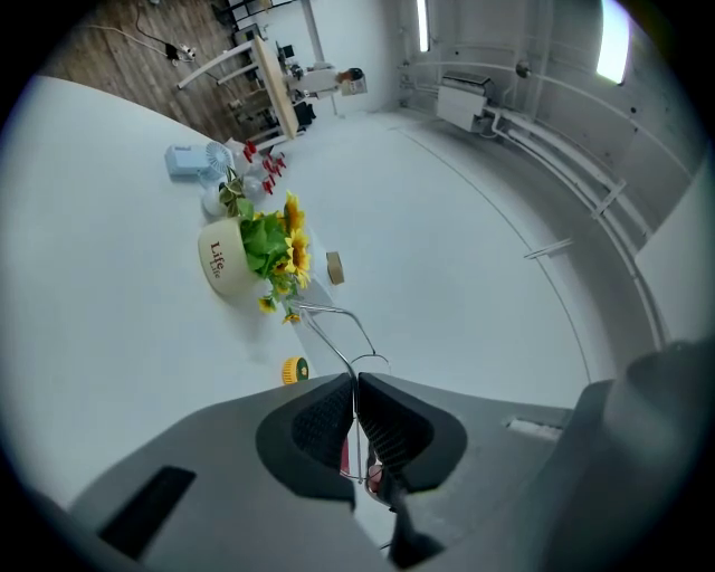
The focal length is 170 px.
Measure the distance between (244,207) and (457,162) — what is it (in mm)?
2130

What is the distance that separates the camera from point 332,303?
0.834 meters

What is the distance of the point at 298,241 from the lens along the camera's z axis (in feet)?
0.833

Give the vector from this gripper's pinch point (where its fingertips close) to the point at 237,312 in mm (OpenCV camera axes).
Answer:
(-228, -9, 162)

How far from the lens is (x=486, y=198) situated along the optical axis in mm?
1114

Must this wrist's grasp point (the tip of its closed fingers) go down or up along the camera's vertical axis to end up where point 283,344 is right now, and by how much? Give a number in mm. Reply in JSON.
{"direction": "down", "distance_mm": 91}

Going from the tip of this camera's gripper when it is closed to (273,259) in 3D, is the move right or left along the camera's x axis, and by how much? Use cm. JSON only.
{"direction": "left", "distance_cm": 12.9}

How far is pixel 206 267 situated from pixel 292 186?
68.00 inches

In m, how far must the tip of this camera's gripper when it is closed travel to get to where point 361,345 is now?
0.677

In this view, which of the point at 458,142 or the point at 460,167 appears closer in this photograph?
the point at 460,167

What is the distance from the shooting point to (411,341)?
73.1 cm

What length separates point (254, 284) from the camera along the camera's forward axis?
9.81 inches

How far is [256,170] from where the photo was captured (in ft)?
3.608

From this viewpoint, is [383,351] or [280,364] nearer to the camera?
[280,364]

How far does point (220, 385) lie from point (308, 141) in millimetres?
3404

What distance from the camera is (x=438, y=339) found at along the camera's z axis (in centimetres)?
71.7

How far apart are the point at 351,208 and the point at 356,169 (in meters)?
0.677

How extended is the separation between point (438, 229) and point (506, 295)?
0.573 metres

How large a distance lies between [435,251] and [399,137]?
211.4 cm

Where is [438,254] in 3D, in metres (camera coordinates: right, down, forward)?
(0.474, -0.199, 0.921)

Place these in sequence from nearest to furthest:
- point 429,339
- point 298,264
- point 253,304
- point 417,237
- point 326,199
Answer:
point 298,264 → point 253,304 → point 429,339 → point 417,237 → point 326,199

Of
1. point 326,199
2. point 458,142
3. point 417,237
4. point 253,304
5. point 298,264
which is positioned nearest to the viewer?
point 298,264

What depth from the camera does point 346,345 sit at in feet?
2.501

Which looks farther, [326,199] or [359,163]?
[359,163]

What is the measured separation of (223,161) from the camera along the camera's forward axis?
223 millimetres

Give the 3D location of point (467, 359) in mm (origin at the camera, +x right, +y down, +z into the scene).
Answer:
(499, 322, 655)

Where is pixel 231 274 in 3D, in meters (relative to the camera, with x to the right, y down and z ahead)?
(-0.187, -0.021, 0.218)
